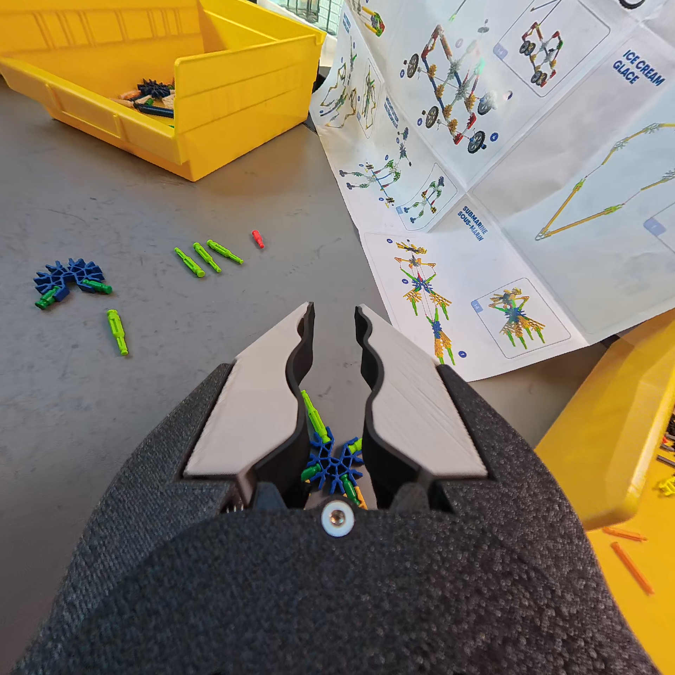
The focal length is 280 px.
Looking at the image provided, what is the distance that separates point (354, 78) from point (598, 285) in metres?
0.433

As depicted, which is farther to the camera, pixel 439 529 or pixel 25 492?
pixel 25 492

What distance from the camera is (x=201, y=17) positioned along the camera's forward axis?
0.415 meters

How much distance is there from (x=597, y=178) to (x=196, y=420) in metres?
0.324

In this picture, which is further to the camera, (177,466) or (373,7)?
(373,7)

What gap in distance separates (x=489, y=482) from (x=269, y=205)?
1.059ft

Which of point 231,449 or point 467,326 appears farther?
point 467,326

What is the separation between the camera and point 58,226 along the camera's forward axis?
0.767ft

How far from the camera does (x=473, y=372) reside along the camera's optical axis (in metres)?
0.234

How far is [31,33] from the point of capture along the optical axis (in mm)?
279

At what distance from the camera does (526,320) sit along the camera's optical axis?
241 millimetres

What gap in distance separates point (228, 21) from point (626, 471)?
0.642 meters

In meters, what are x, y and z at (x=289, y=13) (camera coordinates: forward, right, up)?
(4.076, -0.686, 4.658)

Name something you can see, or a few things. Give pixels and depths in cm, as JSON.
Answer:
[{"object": "grey table", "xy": [91, 402], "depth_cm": 16.5}]

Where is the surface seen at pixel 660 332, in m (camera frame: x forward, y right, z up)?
(0.193, 0.220, 0.003)

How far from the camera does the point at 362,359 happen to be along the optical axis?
0.359 feet

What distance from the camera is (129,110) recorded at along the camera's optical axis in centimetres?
25.9

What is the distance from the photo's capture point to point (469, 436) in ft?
0.235
